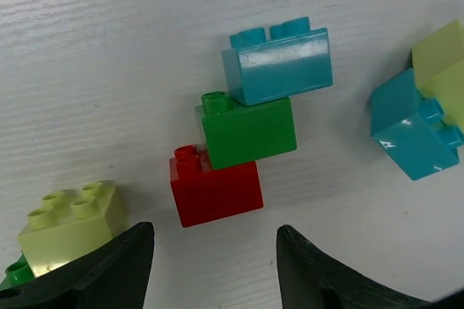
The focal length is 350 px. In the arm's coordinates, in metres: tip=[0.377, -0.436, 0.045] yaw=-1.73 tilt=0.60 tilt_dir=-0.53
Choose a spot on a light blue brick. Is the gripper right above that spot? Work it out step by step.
Light blue brick: at (280, 61)
Spot straight below the gripper: (206, 218)
Error right in the image: about 0.019 m
Error up in the image: about 0.068 m
Image right, in the arm's axes = (cos(yaw), sin(yaw)) = (cos(-1.73), sin(-1.73)) = (-0.159, -0.987)
Image up, in the arm's axes = (-sin(yaw), cos(yaw)) = (0.987, -0.159)
Move = error right * image right + error up * image up = 0.019 * (-0.159, -0.987) + 0.068 * (0.987, -0.159) = (0.064, -0.030) m
New position = tip + move = (0.377, -0.436) + (0.064, -0.030) = (0.441, -0.466) m
Distance to move = sqrt(0.064^2 + (-0.030)^2) = 0.071 m
Lined up (within 0.02 m)? 0.071 >= 0.02, so no
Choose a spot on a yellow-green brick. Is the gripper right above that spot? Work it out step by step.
Yellow-green brick: at (71, 220)
Spot straight below the gripper: (206, 218)
Error right in the image: about -0.054 m
Error up in the image: about 0.015 m
Image right, in the arm's axes = (cos(yaw), sin(yaw)) = (cos(-1.73), sin(-1.73)) = (-0.159, -0.987)
Image up, in the arm's axes = (-sin(yaw), cos(yaw)) = (0.987, -0.159)
Move = error right * image right + error up * image up = -0.054 * (-0.159, -0.987) + 0.015 * (0.987, -0.159) = (0.023, 0.051) m
New position = tip + move = (0.377, -0.436) + (0.023, 0.051) = (0.400, -0.385) m
Distance to move = sqrt(0.023^2 + 0.051^2) = 0.056 m
Lined up (within 0.02 m)? 0.056 >= 0.02, so no
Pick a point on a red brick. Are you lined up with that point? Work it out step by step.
Red brick: at (216, 188)
Spot straight below the gripper: (206, 218)
Error right in the image: about -0.002 m
Error up in the image: about 0.024 m
Image right, in the arm's axes = (cos(yaw), sin(yaw)) = (cos(-1.73), sin(-1.73)) = (-0.159, -0.987)
Image up, in the arm's axes = (-sin(yaw), cos(yaw)) = (0.987, -0.159)
Move = error right * image right + error up * image up = -0.002 * (-0.159, -0.987) + 0.024 * (0.987, -0.159) = (0.024, -0.002) m
New position = tip + move = (0.377, -0.436) + (0.024, -0.002) = (0.401, -0.438) m
Distance to move = sqrt(0.024^2 + (-0.002)^2) = 0.024 m
Lined up (within 0.02 m)? 0.024 >= 0.02, so no
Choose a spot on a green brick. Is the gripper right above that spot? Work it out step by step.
Green brick: at (246, 130)
Spot straight below the gripper: (206, 218)
Error right in the image: about 0.009 m
Error up in the image: about 0.045 m
Image right, in the arm's axes = (cos(yaw), sin(yaw)) = (cos(-1.73), sin(-1.73)) = (-0.159, -0.987)
Image up, in the arm's axes = (-sin(yaw), cos(yaw)) = (0.987, -0.159)
Move = error right * image right + error up * image up = 0.009 * (-0.159, -0.987) + 0.045 * (0.987, -0.159) = (0.043, -0.016) m
New position = tip + move = (0.377, -0.436) + (0.043, -0.016) = (0.420, -0.452) m
Distance to move = sqrt(0.043^2 + (-0.016)^2) = 0.046 m
Lined up (within 0.02 m)? 0.046 >= 0.02, so no
